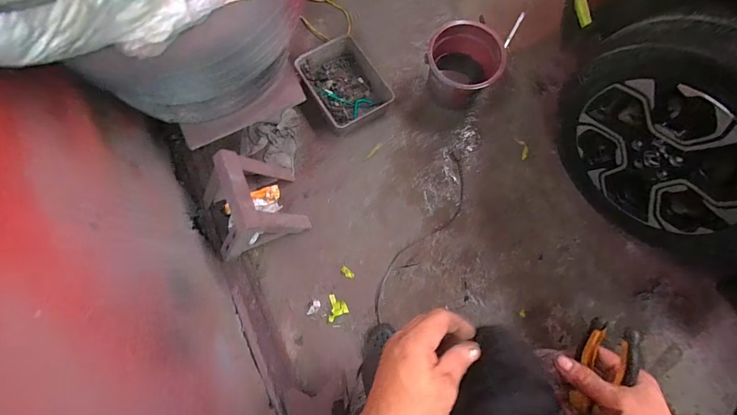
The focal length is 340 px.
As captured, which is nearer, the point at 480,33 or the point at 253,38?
the point at 253,38

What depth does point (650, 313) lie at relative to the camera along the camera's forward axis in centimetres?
126.1

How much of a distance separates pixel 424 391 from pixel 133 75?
915mm

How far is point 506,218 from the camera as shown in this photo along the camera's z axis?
4.488ft

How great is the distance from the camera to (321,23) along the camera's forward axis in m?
1.500

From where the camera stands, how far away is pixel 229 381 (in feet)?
3.343

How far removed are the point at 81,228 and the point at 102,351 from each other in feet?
1.084

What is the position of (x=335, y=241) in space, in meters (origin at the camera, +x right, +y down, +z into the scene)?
(-0.130, 0.133, 1.343)

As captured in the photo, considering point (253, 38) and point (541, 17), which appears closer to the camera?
point (253, 38)

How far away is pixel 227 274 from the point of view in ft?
4.176

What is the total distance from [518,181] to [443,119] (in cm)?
40.3

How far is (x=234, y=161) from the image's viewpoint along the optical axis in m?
1.058

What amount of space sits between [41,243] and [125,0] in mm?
484

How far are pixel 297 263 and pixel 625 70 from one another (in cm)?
121.7

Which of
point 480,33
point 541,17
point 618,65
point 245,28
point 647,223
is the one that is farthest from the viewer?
point 541,17

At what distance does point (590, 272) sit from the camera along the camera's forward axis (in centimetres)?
133.7

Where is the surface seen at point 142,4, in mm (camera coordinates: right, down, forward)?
(-425, -380, 640)

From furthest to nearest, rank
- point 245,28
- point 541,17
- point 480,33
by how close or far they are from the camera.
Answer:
point 541,17 → point 480,33 → point 245,28

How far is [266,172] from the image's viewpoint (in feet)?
4.173

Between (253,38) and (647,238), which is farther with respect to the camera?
(647,238)

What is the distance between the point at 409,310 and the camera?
1.261 meters

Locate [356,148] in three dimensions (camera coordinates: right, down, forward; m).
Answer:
(-0.049, -0.247, 1.426)

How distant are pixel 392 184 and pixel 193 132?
2.435ft
